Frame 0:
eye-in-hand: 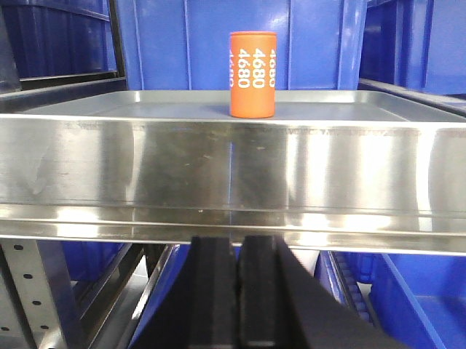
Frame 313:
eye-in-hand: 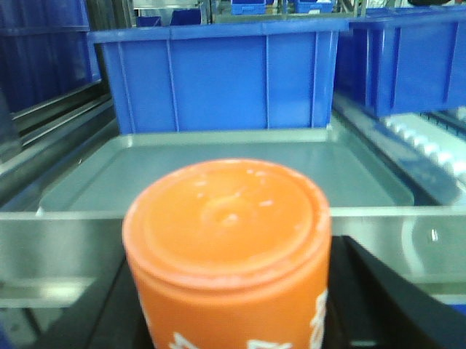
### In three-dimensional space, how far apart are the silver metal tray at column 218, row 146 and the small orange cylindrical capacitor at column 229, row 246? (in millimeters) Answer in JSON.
{"estimate_mm": 457}

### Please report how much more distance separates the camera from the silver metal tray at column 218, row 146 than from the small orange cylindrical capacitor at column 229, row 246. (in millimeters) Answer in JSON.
{"estimate_mm": 454}

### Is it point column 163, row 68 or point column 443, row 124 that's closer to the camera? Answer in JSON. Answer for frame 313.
{"estimate": "point column 163, row 68"}

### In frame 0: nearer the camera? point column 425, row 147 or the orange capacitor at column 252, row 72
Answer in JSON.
{"estimate": "point column 425, row 147"}

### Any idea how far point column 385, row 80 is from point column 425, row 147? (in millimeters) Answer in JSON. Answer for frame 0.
{"estimate_mm": 451}

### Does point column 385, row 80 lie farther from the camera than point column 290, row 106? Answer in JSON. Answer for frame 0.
{"estimate": true}

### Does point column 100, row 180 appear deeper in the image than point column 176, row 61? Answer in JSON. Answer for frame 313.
{"estimate": false}

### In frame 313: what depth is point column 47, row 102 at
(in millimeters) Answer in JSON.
{"estimate_mm": 756}

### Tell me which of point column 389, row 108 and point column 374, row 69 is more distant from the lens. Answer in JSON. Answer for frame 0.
{"estimate": "point column 374, row 69"}

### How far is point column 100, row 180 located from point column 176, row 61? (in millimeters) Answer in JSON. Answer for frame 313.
{"estimate_mm": 198}

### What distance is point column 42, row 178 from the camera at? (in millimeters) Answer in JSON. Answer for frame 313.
{"estimate_mm": 474}

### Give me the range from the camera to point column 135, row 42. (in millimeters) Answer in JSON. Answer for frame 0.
{"estimate_mm": 500}

